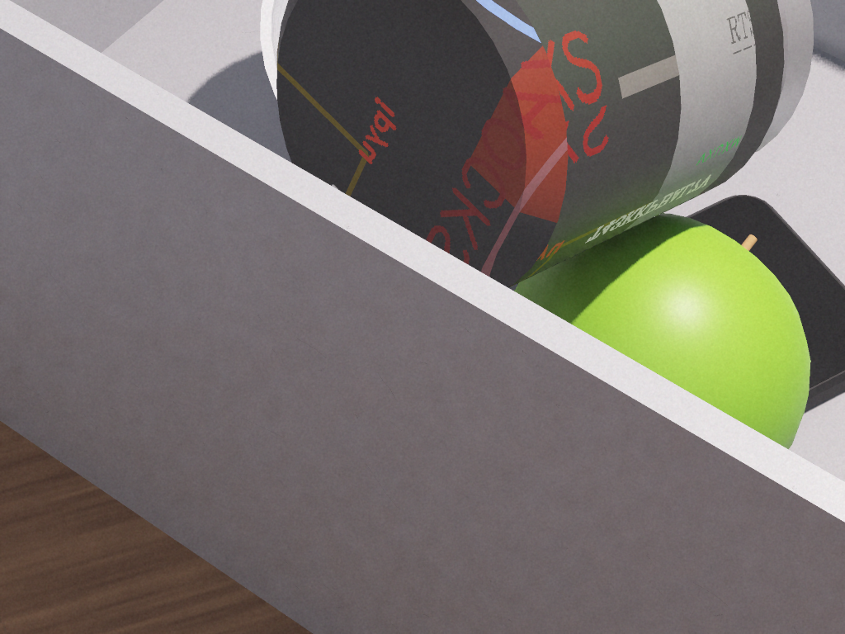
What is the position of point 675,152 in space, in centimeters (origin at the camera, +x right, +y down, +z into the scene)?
(5.5, -3.6, 46.9)

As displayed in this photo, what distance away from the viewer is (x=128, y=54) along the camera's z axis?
0.663 m

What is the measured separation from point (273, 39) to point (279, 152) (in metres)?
0.060

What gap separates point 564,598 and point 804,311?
176 mm

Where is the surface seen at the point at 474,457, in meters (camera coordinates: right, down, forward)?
(0.010, 0.028, 0.426)

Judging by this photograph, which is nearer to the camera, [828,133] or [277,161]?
[277,161]

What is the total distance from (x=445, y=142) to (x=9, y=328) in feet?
0.468

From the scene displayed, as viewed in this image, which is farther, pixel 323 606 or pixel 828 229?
pixel 828 229

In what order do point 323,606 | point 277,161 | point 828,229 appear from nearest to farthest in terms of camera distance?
point 277,161 < point 323,606 < point 828,229

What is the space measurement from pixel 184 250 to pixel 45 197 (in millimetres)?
44

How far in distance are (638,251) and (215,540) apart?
0.131m

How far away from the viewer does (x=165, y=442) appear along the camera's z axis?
1.703 feet

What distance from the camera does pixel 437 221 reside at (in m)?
0.459

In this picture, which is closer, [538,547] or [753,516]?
[753,516]

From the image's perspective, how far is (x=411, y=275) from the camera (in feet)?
1.297

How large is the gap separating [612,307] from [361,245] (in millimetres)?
111

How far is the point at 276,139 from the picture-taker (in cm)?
64.0

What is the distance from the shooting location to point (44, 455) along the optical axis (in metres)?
0.574

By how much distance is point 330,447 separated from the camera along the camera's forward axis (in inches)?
18.27

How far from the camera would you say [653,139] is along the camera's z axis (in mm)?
459

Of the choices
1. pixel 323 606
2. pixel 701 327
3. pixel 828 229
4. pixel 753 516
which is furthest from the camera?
pixel 828 229

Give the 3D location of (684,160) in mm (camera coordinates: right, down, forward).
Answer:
(58, -35, 474)

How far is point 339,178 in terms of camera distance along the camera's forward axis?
0.475 m
